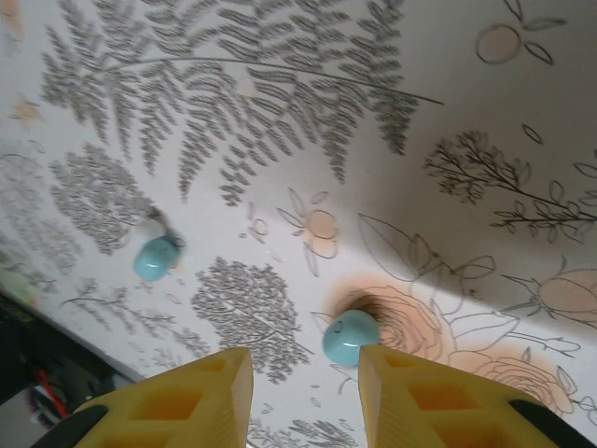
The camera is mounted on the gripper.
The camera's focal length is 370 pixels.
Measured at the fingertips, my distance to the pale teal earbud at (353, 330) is 3cm.
